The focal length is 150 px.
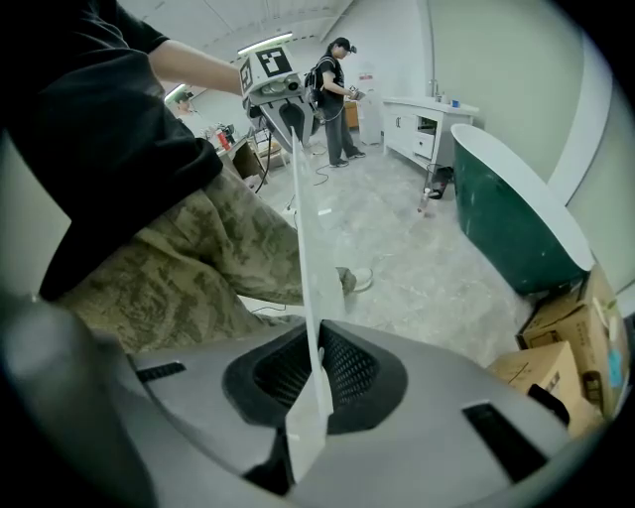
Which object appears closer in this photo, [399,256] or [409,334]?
[409,334]

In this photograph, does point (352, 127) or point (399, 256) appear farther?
point (352, 127)

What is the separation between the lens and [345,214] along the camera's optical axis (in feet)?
4.481

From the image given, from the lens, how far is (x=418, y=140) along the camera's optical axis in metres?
1.190

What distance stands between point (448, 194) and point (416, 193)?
0.364 metres

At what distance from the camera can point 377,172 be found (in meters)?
1.671

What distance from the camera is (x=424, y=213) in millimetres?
1149

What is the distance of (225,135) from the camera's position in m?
1.237

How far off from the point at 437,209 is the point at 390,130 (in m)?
1.229

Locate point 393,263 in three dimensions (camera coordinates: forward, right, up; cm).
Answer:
(100.5, 53.4, -10.6)

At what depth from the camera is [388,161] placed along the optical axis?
1.776m

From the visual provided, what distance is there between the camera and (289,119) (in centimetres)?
21.4

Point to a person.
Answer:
[335, 93]

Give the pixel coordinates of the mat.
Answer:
[306, 248]

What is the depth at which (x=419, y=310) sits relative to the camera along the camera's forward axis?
0.793 meters

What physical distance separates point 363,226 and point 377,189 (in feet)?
1.863

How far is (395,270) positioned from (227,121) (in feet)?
13.130

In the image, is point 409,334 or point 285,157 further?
point 285,157

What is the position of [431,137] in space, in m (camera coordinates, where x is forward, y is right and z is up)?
(1.029, 1.064, 1.052)
